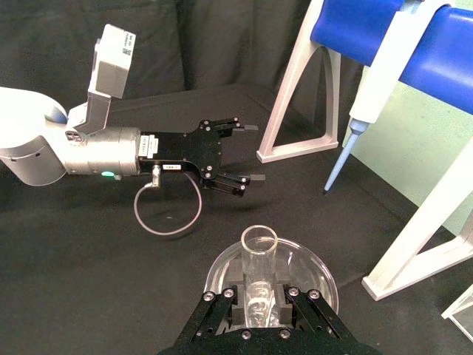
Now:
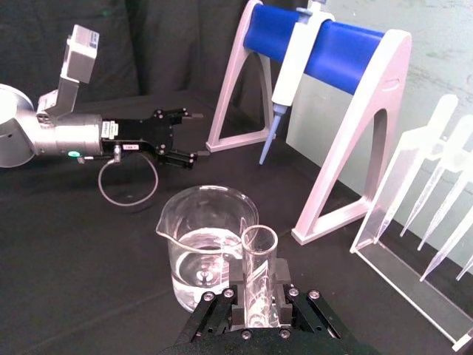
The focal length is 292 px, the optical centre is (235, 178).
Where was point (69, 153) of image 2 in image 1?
[102, 173]
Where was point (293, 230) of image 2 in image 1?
[364, 279]
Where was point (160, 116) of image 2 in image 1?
[207, 128]
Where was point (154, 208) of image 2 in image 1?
[196, 234]
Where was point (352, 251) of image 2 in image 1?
[444, 315]
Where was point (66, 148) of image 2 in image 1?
[98, 168]
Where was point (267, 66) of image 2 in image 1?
[336, 63]
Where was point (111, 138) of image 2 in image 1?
[150, 157]
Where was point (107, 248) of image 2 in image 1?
[141, 286]
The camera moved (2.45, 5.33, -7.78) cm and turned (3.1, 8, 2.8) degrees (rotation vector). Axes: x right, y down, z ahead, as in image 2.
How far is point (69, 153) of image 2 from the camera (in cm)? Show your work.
In image 1: (102, 173)
Lens distortion: small
Without the rotation = (102, 173) rotated by (-3.1, -8, -2.8) degrees = (49, 197)
Shift in y = 197 − 153 = 44 px
Pixels from centre = 197 − 178 = 19 px
Depth = (focal length × move down − pixels from centre × move ahead) ÷ shift = (292 × 5.33 − 19 × (-7.78)) ÷ 44 = (1556.36 − (-147.82)) ÷ 44 = 1704.18 ÷ 44 = 38.7 cm
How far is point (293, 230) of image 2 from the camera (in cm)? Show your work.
In image 1: (364, 279)
Lens distortion: small
Without the rotation = (364, 279) rotated by (-3.1, -8, -2.8) degrees = (325, 286)
Shift in y = 286 − 230 = 56 px
Pixels from centre = 286 − 178 = 108 px
Depth = (focal length × move down − pixels from centre × move ahead) ÷ shift = (292 × 5.33 − 108 × (-7.78)) ÷ 56 = (1556.36 − (-840.24)) ÷ 56 = 2396.6 ÷ 56 = 42.8 cm
